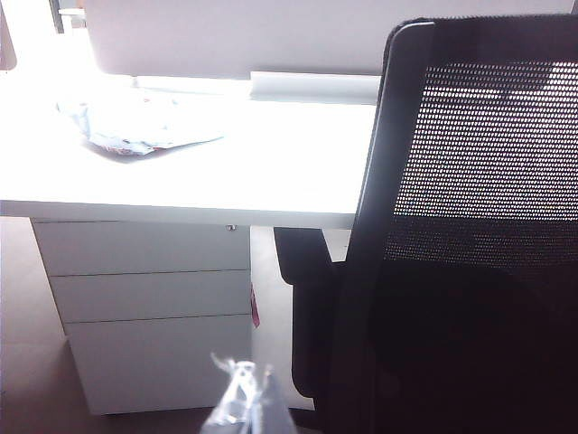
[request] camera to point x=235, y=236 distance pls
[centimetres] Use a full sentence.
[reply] Relative to the camera, point x=235, y=236 sits at a depth of 88.5 centimeters.
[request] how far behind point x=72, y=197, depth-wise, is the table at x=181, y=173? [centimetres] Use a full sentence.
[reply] Measured from the camera, the table at x=181, y=173 sits behind point x=72, y=197 by 8.5 centimeters.
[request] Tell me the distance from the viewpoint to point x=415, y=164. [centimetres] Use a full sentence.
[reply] Point x=415, y=164 appears at a camera distance of 40.8 centimeters.
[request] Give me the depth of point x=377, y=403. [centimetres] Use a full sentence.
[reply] The distance between the camera and point x=377, y=403 comes out to 64.7 centimeters.
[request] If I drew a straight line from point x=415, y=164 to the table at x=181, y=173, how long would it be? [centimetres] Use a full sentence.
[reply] From point x=415, y=164 to the table at x=181, y=173 it is 37.1 centimeters.
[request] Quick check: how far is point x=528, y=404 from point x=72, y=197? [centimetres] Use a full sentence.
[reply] Point x=528, y=404 and point x=72, y=197 sit about 73.4 centimeters from each other.
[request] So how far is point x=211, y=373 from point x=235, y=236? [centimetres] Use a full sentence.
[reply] Going straight from point x=211, y=373 to point x=235, y=236 covers 42.5 centimeters.
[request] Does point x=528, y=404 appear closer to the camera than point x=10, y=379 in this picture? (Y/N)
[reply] Y
